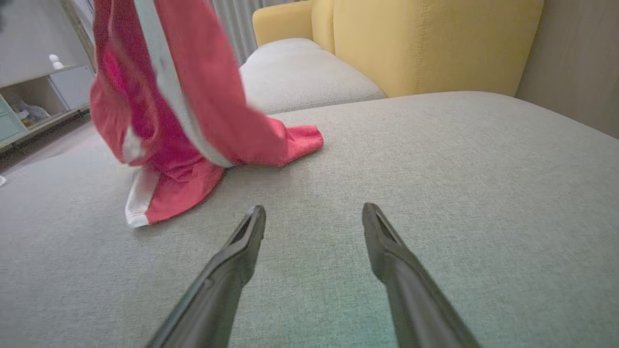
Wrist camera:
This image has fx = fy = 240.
Question: Find the distance between the garment seen at (202, 96) and the point at (204, 48). Use a full sentence.
Answer: The Euclidean distance from the garment seen at (202, 96) to the point at (204, 48) measures 3.7 centimetres.

Question: Could you work out the distance between the point at (53, 94) and the grey cushion seen at (484, 194)? Use a full sentence.
Answer: The straight-line distance between the point at (53, 94) and the grey cushion seen at (484, 194) is 315.3 centimetres.

Question: For the grey cushion seen at (484, 194) and the point at (362, 276), whose distance to the camera is larger? Use a full sentence.
Answer: Given the grey cushion seen at (484, 194) and the point at (362, 276), the farther one from the lens is the grey cushion seen at (484, 194).

Question: Okay, the garment seen at (202, 96) versus the point at (95, 205): which one's closer to the camera? Use a full sentence.
Answer: Of the garment seen at (202, 96) and the point at (95, 205), nearest the camera position is the garment seen at (202, 96).

Question: Is the point at (152, 220) in excess of 9 centimetres from the lens? Reply YES or NO.
Answer: YES

Question: depth of the point at (53, 94)
Use a full sentence.
Answer: In this image, the depth of the point at (53, 94) is roughly 200.0 centimetres.

Question: Say the depth of the point at (204, 48). Use a full sentence.
Answer: The camera sees the point at (204, 48) at a depth of 18.5 centimetres.

Question: So how far is the point at (95, 205) from the point at (362, 276)? Use a full sentence.
Answer: The point at (95, 205) and the point at (362, 276) sit about 30.5 centimetres from each other.

